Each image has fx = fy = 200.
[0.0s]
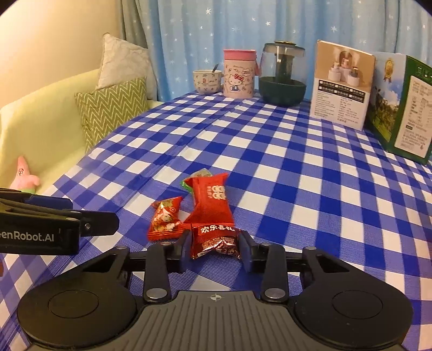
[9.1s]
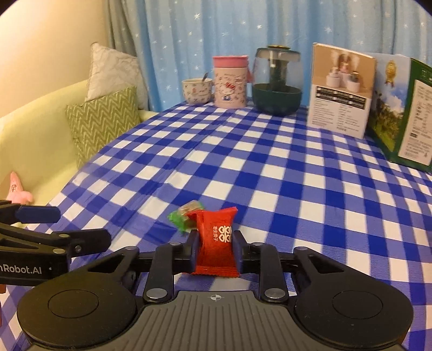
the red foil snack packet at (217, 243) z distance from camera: 136 mm
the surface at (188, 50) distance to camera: 792 mm
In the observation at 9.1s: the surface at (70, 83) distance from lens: 903 mm
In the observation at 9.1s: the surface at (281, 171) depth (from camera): 257 mm
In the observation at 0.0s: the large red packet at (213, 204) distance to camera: 180 mm
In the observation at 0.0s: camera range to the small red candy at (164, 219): 174 mm
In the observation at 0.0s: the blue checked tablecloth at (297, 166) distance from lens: 249 mm
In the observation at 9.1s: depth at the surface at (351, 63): 264 mm
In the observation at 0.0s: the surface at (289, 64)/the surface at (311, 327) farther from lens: the surface at (289, 64)
